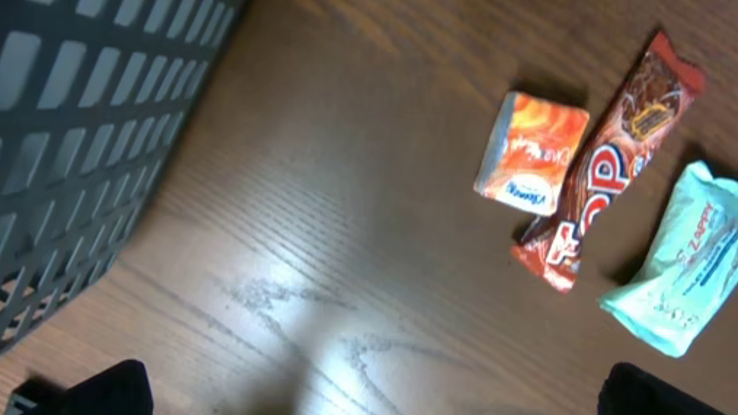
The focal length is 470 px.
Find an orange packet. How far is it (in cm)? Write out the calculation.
Position in the image: (537, 131)
Edges: (511, 206), (548, 102)
Span in the image = √((548 - 511)² + (206 - 102)²) = 110 px
True span ≈ 7.2 cm
Depth = focal length · true span / span in the image = 470 · 7.2 / 110 = 30.8 cm
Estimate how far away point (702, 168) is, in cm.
31.3
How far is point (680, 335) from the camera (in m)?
0.337
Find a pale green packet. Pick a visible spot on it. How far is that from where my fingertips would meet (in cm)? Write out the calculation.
Where the fingertips would meet: pixel (366, 389), depth ≈ 9.5 cm
Pale green packet: pixel (719, 222), depth ≈ 30.8 cm
Ahead = object depth - fingertip depth = 30.8 - 9.5 = 21.3 cm
Right of the fingertips ≈ 23.0 cm
Down from the fingertips ≈ -3.3 cm
Total distance = √(ahead² + right² + down²) = √(21.3² + 23.0² + (-3.3)²) = 31.5 cm
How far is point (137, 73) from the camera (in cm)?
22.7
